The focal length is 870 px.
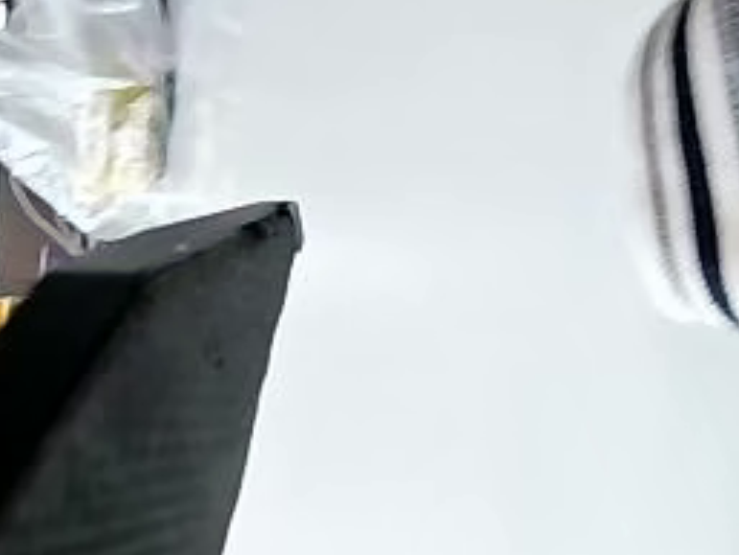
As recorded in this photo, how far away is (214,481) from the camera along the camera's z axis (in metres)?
0.09

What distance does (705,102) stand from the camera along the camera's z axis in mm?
110

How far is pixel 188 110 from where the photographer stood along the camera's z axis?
0.70 metres

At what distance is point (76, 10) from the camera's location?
2.421 feet

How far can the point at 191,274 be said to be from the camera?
0.08 meters

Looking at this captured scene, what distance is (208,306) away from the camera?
0.279ft

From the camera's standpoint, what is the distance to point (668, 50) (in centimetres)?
11.6

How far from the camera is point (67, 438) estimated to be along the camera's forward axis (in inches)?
2.57
